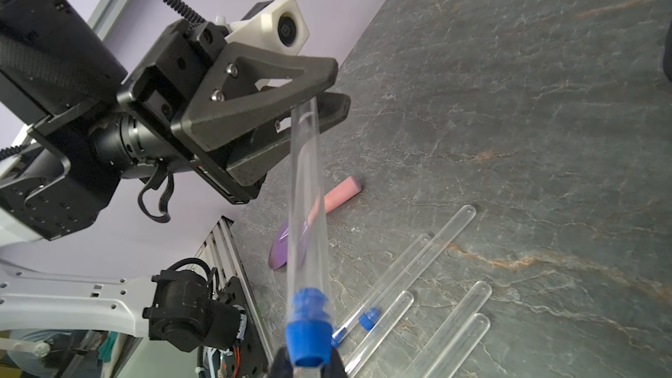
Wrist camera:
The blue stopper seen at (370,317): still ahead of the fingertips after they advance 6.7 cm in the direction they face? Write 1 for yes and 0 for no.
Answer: 1
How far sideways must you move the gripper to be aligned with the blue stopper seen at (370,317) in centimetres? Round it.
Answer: 7 cm right.
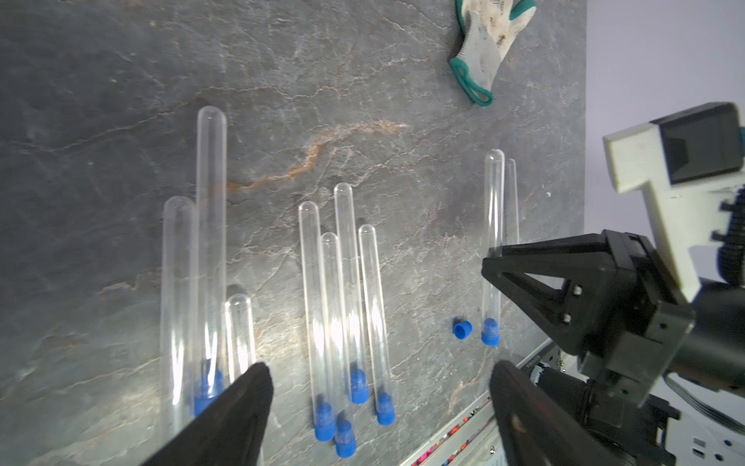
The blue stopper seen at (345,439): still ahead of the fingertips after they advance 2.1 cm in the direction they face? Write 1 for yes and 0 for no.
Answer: 1
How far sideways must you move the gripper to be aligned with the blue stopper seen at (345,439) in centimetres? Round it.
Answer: 2 cm left.
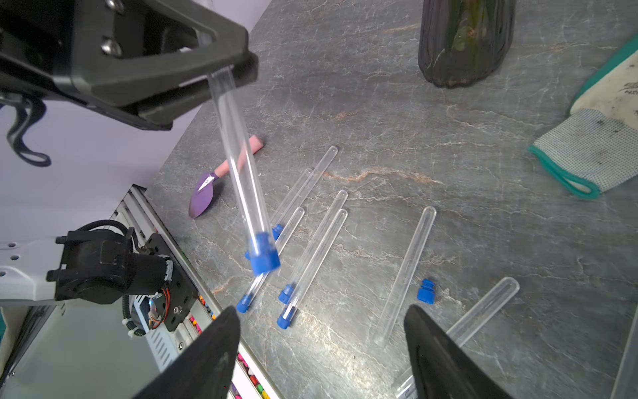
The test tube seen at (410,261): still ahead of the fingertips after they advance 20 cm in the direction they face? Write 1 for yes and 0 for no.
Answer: 0
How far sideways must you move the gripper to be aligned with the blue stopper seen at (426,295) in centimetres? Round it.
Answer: 11 cm right.
